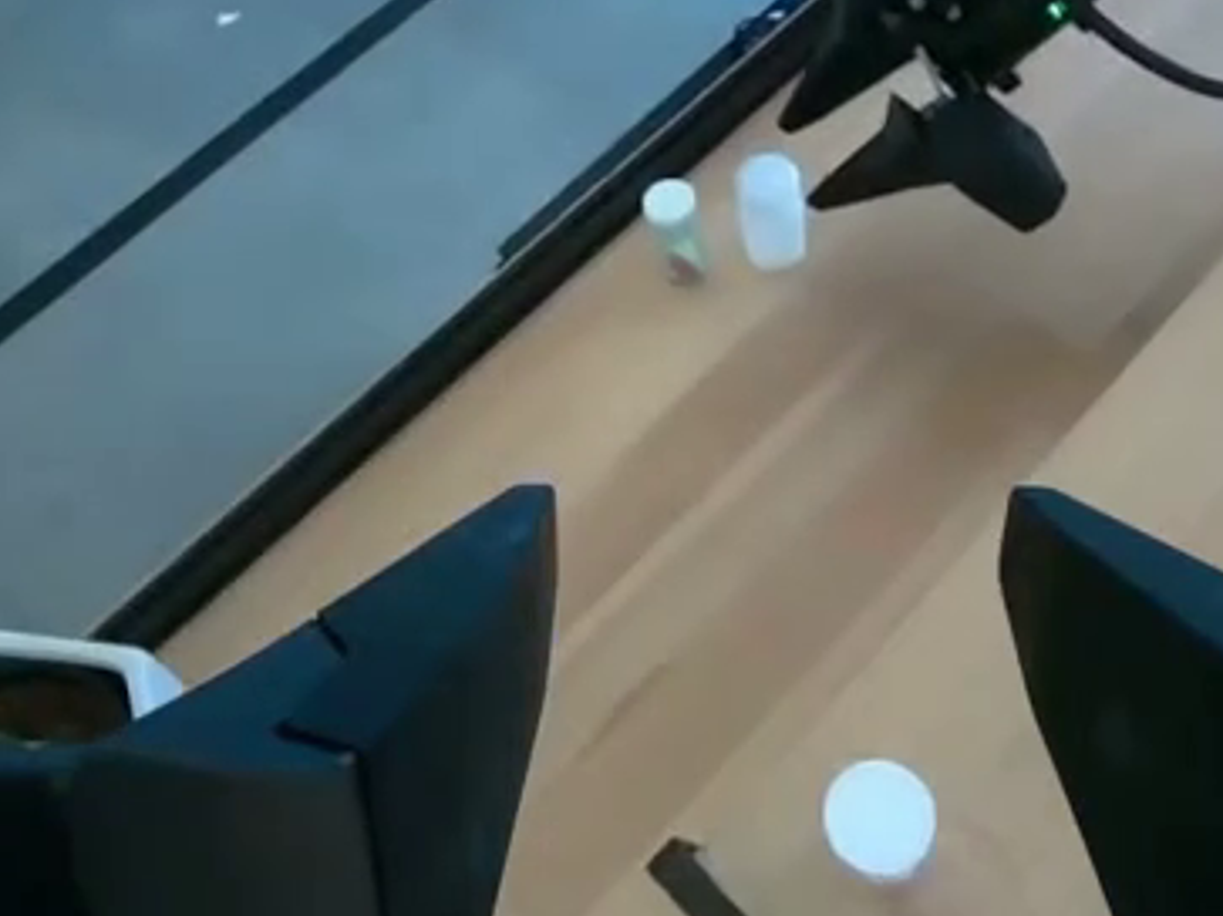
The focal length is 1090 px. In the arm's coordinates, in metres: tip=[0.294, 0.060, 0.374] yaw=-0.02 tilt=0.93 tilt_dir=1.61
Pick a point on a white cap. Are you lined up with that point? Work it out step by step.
White cap: at (881, 806)
Going straight down, the gripper lands at: (791, 892)
Gap right in the image ≈ 0.023 m
Gap up in the image ≈ 0.010 m
Image right, in the arm's axes = (cos(yaw), sin(yaw)) = (cos(-0.02), sin(-0.02)) = (1.000, -0.020)
Image up, in the arm's axes = (-sin(yaw), cos(yaw)) = (0.020, 1.000)
Move = gap right × image right + gap up × image up = 0.023 × (1.000, -0.020) + 0.010 × (0.020, 1.000) = (0.023, 0.010) m
Goal = tip + move = (0.294, 0.060) + (0.023, 0.010) = (0.317, 0.070) m
Distance to move = √(0.023² + 0.010²) = 0.025 m
Lined up (within 0.02 m)? 0.025 ≥ 0.02, so no
